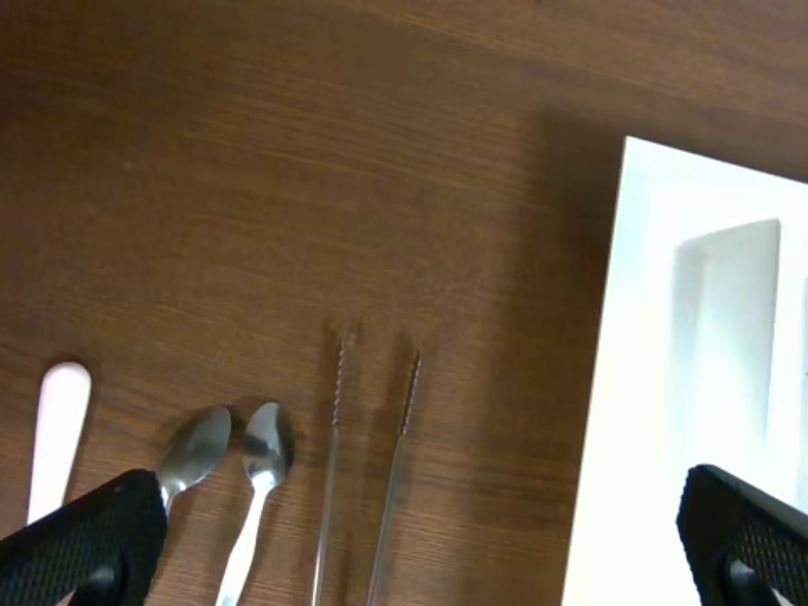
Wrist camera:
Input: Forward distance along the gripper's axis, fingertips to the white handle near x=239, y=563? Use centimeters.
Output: 11.3
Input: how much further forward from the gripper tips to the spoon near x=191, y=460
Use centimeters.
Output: 13.3
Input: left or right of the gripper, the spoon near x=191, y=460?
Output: left
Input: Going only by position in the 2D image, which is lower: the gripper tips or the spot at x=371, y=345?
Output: The gripper tips.
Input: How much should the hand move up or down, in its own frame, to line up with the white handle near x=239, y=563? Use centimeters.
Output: 15.9 down
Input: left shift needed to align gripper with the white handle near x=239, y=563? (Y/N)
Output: Y.
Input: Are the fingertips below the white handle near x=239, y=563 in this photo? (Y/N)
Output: N.
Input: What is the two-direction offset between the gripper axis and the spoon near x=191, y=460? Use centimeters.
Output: 11.4 left, 11.2 down
